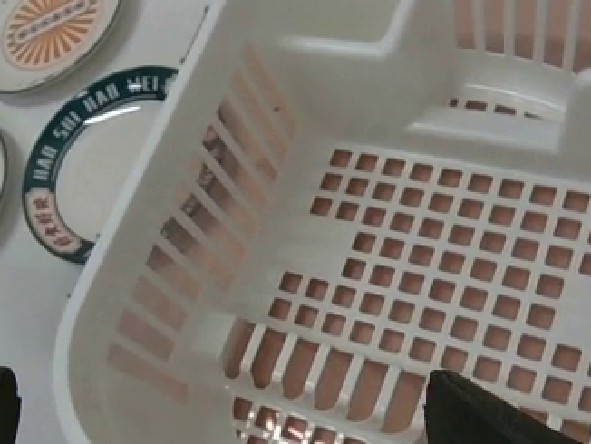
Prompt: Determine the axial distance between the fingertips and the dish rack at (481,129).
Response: Roughly 32.6cm.

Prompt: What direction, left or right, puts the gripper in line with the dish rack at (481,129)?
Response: Right!

